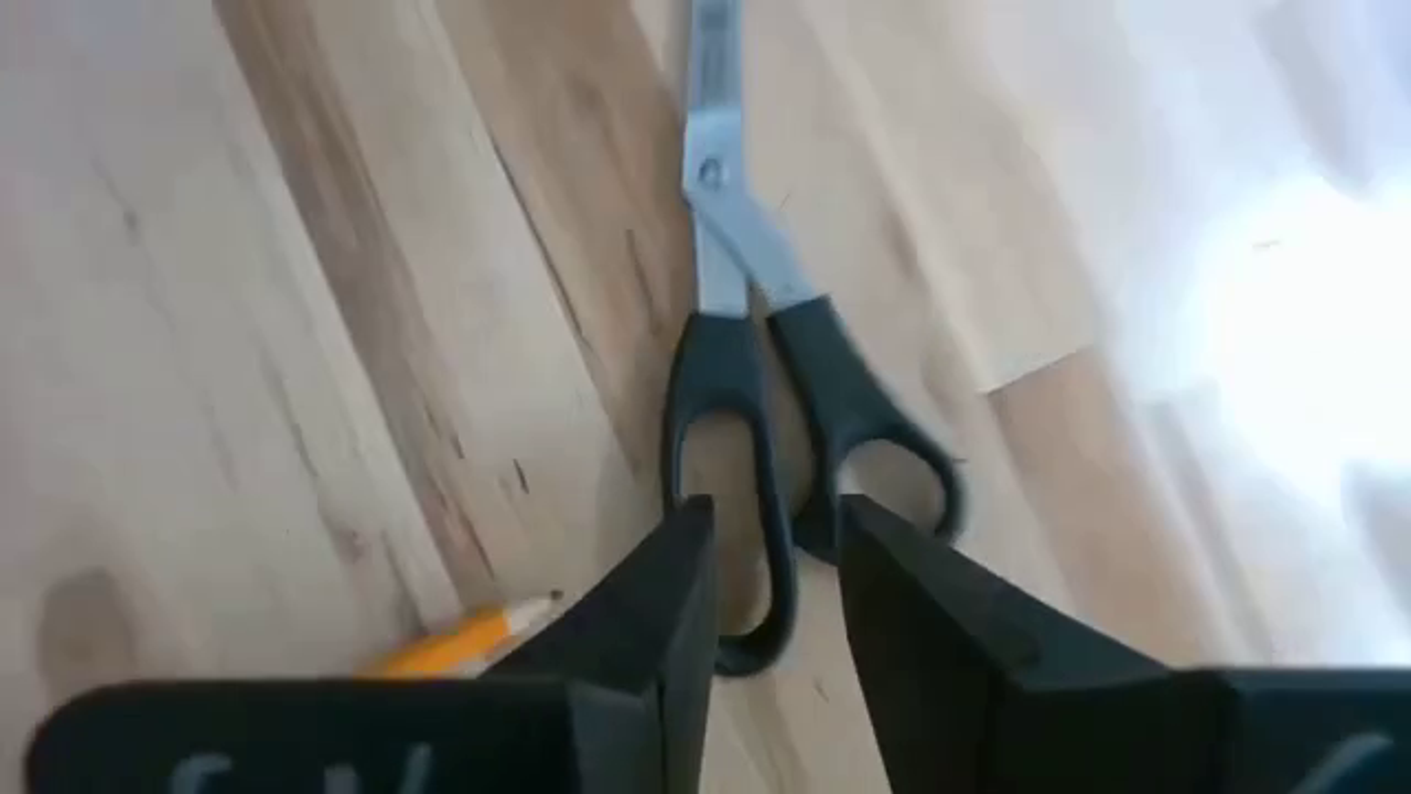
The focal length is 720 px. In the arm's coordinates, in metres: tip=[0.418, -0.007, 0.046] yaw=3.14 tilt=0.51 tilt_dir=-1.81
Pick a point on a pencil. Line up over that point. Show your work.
Pencil: pixel (444, 653)
Where the gripper would land: (738, 511)
Gap right in the image ≈ -0.061 m
Gap up in the image ≈ -0.028 m
Image right, in the arm's axes = (cos(yaw), sin(yaw)) = (cos(3.14), sin(3.14)) = (-1.000, 0.002)
Image up, in the arm's axes = (-sin(yaw), cos(yaw)) = (-0.002, -1.000)
Move = gap right × image right + gap up × image up = -0.061 × (-1.000, 0.002) + (-0.028) × (-0.002, -1.000) = (0.061, 0.028) m
New position = tip + move = (0.418, -0.007) + (0.061, 0.028) = (0.479, 0.021) m
Length of the move = √(0.061² + 0.028²) = 0.067 m
Already lined up (within 0.02 m)? 0.067 ≥ 0.02, so no
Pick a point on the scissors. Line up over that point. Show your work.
Scissors: pixel (854, 417)
Where the gripper would land: (738, 511)
Gap right in the image ≈ 0.026 m
Gap up in the image ≈ 0.021 m
Image right, in the arm's axes = (cos(yaw), sin(yaw)) = (cos(3.14), sin(3.14)) = (-1.000, 0.002)
Image up, in the arm's axes = (-sin(yaw), cos(yaw)) = (-0.002, -1.000)
Move = gap right × image right + gap up × image up = 0.026 × (-1.000, 0.002) + 0.021 × (-0.002, -1.000) = (-0.026, -0.021) m
New position = tip + move = (0.418, -0.007) + (-0.026, -0.021) = (0.392, -0.028) m
Length of the move = √((-0.026)² + (-0.021)²) = 0.033 m
Already lined up (within 0.02 m)? 0.033 ≥ 0.02, so no
